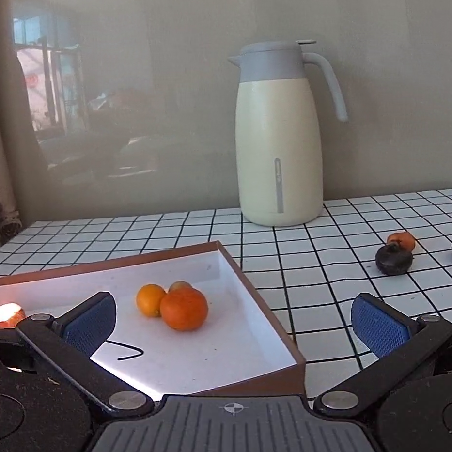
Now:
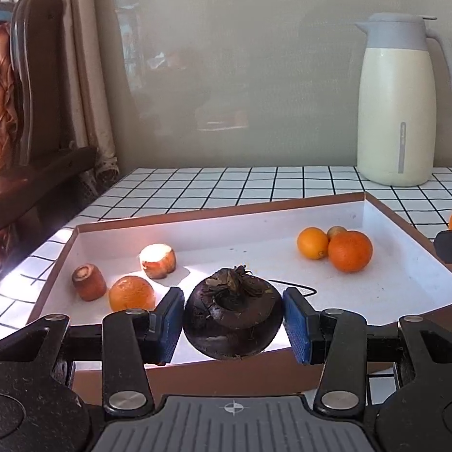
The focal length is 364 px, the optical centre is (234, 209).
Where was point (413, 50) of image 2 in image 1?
[286, 80]
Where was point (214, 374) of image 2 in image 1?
hidden
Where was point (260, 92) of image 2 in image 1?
[144, 139]
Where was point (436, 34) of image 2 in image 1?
[315, 58]
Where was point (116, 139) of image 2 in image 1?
[17, 193]
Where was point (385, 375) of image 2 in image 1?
hidden
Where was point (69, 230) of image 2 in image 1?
out of view
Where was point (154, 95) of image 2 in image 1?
[47, 147]
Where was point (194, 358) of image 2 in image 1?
hidden
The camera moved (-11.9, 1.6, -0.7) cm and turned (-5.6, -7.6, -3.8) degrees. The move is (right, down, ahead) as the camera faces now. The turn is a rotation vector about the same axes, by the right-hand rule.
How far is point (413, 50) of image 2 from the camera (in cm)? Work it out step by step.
Same point in image 1: (286, 80)
Lens distortion: too large to triangulate
Depth by eye ≈ 45.9 cm
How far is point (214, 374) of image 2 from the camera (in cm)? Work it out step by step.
Same point in image 1: hidden, so can't triangulate
Depth by eye ≈ 19.5 cm
